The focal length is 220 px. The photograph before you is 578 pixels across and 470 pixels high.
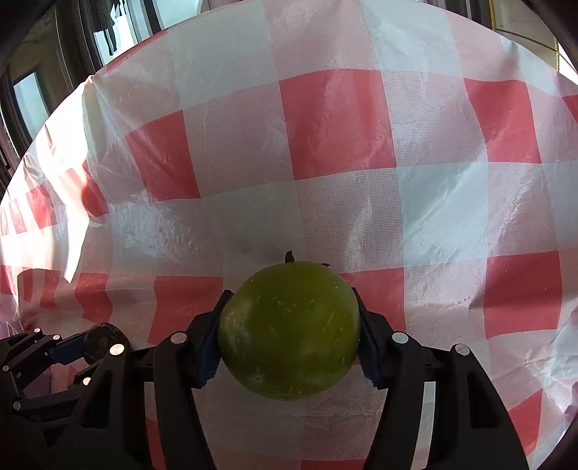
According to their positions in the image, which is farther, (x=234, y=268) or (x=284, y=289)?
(x=234, y=268)

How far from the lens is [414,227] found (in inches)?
5.90

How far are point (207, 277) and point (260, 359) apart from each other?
13.2 centimetres

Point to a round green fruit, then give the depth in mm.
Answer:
[289, 328], 71 mm

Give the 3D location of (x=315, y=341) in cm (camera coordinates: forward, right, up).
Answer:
(7.0, 0.9, -3.5)

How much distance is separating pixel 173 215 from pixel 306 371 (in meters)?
0.17

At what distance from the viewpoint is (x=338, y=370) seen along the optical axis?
0.243 ft

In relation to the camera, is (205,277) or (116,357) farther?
(205,277)

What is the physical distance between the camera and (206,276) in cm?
18.6

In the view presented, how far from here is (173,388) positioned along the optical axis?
0.05 meters

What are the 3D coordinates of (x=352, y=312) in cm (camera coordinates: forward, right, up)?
(8.2, 2.4, -2.8)

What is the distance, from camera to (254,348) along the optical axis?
0.232ft

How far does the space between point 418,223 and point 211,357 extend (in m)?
0.16

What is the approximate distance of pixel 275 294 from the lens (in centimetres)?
7.9

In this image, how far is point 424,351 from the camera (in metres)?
0.06

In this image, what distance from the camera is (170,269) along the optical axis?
18.9 centimetres

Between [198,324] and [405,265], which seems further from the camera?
[405,265]

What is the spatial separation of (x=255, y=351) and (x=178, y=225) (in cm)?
14.9

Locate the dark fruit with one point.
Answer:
(102,339)
